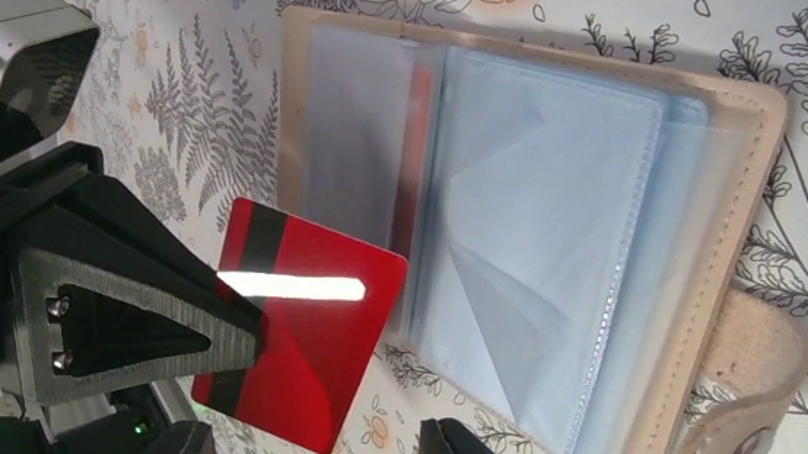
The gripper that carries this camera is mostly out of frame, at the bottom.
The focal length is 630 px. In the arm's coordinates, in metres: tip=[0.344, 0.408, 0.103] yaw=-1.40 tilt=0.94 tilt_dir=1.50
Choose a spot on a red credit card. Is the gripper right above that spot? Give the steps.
Red credit card: pixel (320, 281)
Where the gripper would land: (632, 315)
Gap right in the image ≈ -0.076 m
Gap up in the image ≈ -0.005 m, ignoring height (the point only appears above the landing spot because of the viewpoint)
Image right, in the arm's axes = (cos(yaw), sin(yaw)) = (cos(-1.40), sin(-1.40)) = (0.170, -0.985)
Image up, in the arm's axes = (-sin(yaw), cos(yaw)) = (0.985, 0.170)
Move = gap right * image right + gap up * image up = -0.076 * (0.170, -0.985) + (-0.005) * (0.985, 0.170) = (-0.018, 0.074) m
Target = tip + move = (0.344, 0.408) + (-0.018, 0.074) = (0.326, 0.482) m
Distance to move = sqrt((-0.018)^2 + 0.074^2) = 0.076 m
Lined up (within 0.02 m)? 0.076 >= 0.02, so no
